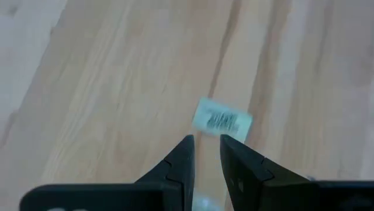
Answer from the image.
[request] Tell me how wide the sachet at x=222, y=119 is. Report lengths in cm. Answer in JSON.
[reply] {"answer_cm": 3.2}
